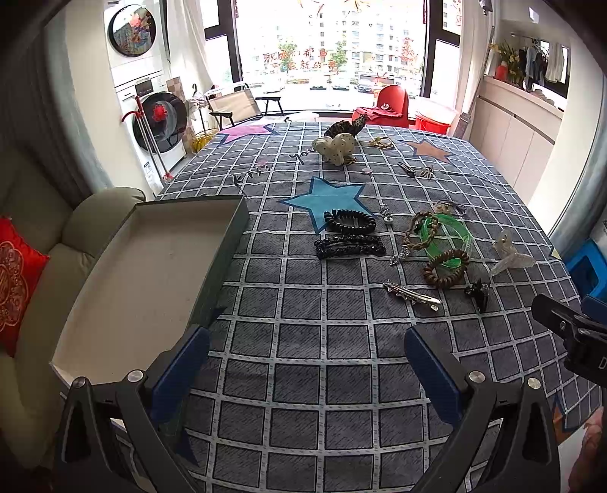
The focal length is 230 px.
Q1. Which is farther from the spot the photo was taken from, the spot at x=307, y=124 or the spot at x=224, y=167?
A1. The spot at x=307, y=124 is deeper.

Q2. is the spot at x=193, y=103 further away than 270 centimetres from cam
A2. Nope

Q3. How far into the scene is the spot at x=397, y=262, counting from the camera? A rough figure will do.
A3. It's 25 centimetres away.

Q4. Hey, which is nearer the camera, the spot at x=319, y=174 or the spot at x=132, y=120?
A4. Looks like the spot at x=319, y=174.

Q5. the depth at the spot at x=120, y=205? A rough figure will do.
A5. 48 centimetres from the camera.

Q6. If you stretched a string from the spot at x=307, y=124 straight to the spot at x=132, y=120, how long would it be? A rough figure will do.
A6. About 134 centimetres.

